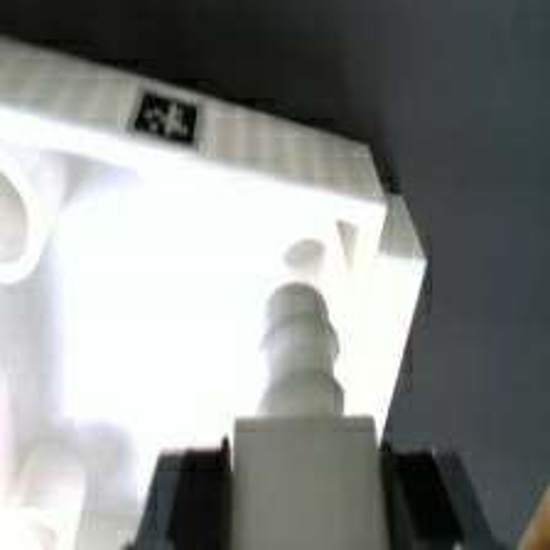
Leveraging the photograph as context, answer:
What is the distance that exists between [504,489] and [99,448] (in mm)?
257

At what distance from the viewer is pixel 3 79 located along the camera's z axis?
12.9 centimetres

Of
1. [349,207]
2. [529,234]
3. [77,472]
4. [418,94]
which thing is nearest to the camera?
[349,207]

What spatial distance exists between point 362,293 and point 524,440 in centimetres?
16.4

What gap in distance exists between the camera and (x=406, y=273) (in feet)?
0.500

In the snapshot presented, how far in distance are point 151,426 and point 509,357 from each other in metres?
0.200

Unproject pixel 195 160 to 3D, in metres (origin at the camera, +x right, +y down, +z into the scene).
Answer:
(-0.028, -0.021, 0.129)

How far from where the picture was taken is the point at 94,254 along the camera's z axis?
173 millimetres

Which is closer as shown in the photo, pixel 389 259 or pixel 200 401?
pixel 389 259

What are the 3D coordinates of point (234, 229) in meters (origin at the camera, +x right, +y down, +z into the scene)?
(-0.020, -0.010, 0.175)

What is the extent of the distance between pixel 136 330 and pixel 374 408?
0.382 feet

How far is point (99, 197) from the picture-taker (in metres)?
0.164

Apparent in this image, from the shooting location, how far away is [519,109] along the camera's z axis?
16.8cm

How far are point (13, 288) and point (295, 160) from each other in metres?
0.132

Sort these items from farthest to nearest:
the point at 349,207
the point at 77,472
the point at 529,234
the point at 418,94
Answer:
the point at 77,472 > the point at 529,234 > the point at 418,94 > the point at 349,207

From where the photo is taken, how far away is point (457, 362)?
217 millimetres

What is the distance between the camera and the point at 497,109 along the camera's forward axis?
0.167 meters

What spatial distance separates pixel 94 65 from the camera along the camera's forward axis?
14.8 cm

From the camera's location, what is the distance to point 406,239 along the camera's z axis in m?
0.156

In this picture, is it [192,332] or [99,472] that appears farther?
[99,472]

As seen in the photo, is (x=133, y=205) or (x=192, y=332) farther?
(x=192, y=332)

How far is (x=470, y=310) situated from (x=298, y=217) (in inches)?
4.47

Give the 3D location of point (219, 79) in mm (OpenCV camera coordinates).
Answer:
(-23, -43, 154)
